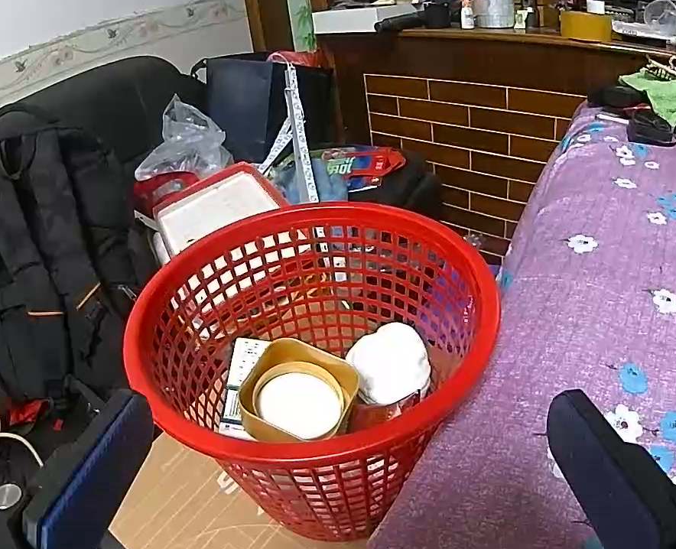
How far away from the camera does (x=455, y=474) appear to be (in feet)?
0.633

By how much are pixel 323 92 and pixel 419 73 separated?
25.8cm

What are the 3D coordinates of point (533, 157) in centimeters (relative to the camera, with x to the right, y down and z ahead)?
(41.5, -24.6, 91.8)

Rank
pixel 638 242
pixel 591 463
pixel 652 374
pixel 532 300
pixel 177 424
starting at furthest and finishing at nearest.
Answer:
pixel 638 242 → pixel 532 300 → pixel 652 374 → pixel 177 424 → pixel 591 463

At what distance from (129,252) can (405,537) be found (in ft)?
2.178

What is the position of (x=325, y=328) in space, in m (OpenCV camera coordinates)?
(-0.010, 0.043, 0.379)

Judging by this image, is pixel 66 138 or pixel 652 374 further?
pixel 66 138

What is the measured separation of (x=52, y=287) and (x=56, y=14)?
838 millimetres

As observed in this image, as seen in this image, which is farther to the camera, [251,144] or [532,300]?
[251,144]

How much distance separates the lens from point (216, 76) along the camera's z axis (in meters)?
1.024

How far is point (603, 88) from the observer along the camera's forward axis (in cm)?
56.0

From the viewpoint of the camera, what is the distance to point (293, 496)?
0.232 m

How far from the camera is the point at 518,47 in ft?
2.669

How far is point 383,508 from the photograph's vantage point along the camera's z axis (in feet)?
0.862

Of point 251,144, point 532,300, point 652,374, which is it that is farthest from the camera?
point 251,144

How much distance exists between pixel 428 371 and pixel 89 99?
1.035 meters

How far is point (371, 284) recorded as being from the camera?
347 mm

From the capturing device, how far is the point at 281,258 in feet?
1.131

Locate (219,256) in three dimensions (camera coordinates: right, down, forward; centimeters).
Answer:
(-8.2, -1.2, 31.7)

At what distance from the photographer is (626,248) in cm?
31.0

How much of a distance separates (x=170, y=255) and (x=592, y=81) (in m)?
0.846

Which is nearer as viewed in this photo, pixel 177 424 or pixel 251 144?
pixel 177 424

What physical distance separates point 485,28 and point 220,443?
969mm
